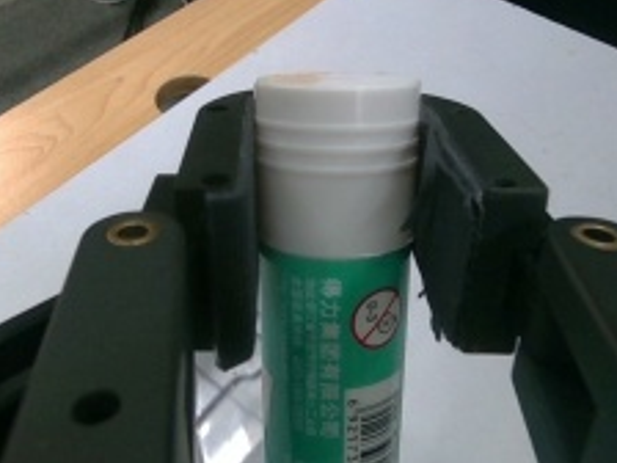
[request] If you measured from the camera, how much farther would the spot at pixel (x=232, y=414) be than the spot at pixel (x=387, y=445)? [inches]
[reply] That's about 6.8 inches.
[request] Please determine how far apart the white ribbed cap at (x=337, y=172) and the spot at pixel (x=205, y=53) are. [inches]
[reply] Close to 15.9 inches.
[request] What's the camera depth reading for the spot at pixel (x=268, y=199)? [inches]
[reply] Estimated at 3.5 inches.
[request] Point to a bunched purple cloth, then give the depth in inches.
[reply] I can't spot any bunched purple cloth.
